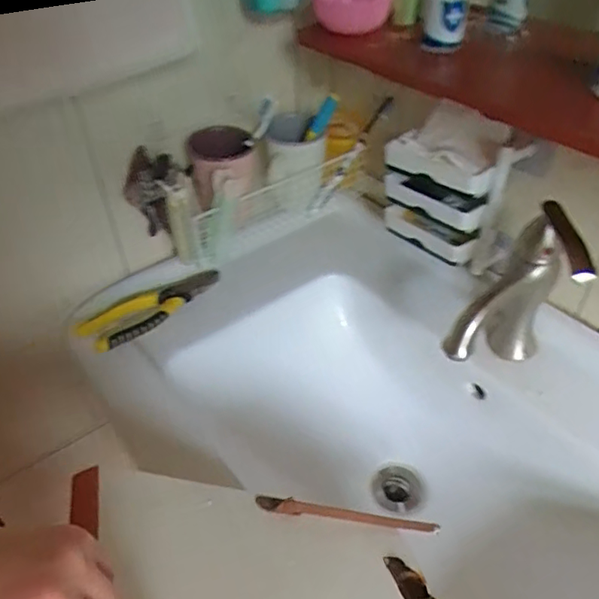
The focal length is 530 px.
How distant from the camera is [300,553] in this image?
1.368 ft

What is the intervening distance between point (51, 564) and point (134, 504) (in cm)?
15.8

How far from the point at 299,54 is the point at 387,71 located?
11.0 centimetres

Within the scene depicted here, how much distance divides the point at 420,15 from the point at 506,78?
10.5cm

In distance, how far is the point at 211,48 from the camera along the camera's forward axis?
19.82 inches

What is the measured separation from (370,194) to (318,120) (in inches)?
5.42

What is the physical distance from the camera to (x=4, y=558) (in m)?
0.241

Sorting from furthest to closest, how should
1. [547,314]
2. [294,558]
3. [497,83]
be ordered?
[547,314] → [497,83] → [294,558]

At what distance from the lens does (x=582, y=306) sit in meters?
0.583

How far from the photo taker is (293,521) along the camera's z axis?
0.432 metres

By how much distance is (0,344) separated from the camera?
65.8cm

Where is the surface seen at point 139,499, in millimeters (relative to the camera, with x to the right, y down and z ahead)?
(-117, 146, 391)

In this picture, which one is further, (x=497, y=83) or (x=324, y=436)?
(x=324, y=436)

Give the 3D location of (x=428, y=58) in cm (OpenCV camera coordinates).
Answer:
(12.3, -23.0, 50.9)

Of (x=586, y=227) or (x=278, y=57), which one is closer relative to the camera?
(x=586, y=227)

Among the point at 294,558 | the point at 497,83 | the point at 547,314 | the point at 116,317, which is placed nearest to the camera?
the point at 294,558

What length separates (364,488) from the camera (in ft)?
2.120

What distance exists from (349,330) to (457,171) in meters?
0.239

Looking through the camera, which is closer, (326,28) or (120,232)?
(326,28)

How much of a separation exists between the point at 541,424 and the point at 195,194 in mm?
452

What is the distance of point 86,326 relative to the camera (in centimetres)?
62.4

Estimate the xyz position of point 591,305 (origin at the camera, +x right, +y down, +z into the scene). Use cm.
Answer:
(31.7, 0.7, 58.0)

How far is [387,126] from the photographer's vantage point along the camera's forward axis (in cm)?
65.2
